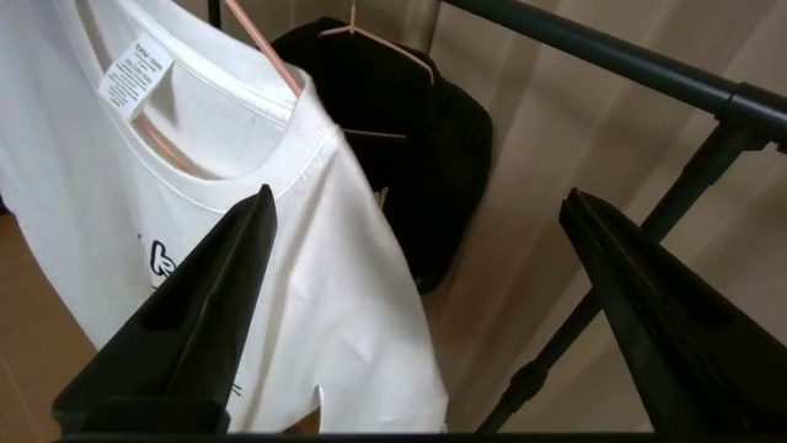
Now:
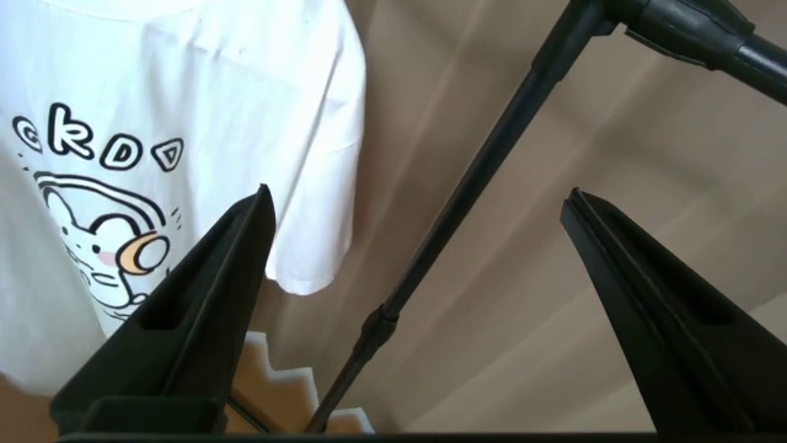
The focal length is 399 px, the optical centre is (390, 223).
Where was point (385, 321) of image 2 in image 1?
[534, 378]
